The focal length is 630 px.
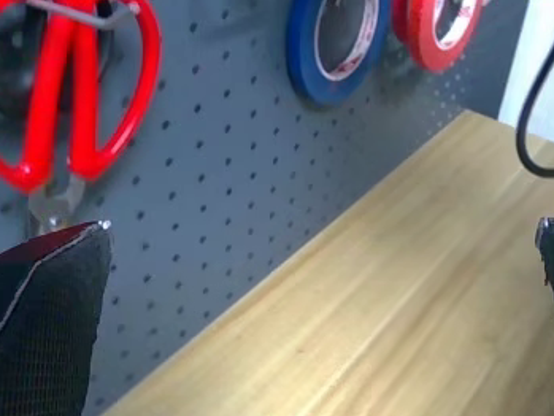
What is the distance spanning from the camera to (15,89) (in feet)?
0.743

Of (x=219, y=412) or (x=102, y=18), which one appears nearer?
(x=102, y=18)

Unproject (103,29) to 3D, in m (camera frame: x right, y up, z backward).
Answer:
(-0.065, 0.067, -0.230)

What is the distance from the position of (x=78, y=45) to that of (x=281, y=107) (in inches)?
8.18

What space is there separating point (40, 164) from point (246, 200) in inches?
7.98

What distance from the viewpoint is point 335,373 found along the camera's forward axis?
0.418m

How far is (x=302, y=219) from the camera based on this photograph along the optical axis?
502 millimetres

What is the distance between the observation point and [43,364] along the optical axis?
76 millimetres

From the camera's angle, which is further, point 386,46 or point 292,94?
point 386,46

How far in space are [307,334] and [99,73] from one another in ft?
0.871

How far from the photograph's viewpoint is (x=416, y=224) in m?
0.544

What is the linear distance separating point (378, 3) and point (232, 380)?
10.92 inches

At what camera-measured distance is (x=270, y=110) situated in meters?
0.406

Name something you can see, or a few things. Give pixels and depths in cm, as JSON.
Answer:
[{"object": "blue roll", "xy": [337, 18], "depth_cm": 40.3}]

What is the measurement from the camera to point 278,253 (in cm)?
49.1

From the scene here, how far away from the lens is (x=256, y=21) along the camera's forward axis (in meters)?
0.354

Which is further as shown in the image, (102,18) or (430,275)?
(430,275)

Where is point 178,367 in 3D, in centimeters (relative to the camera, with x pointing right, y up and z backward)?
(-6.6, -10.7, -42.2)
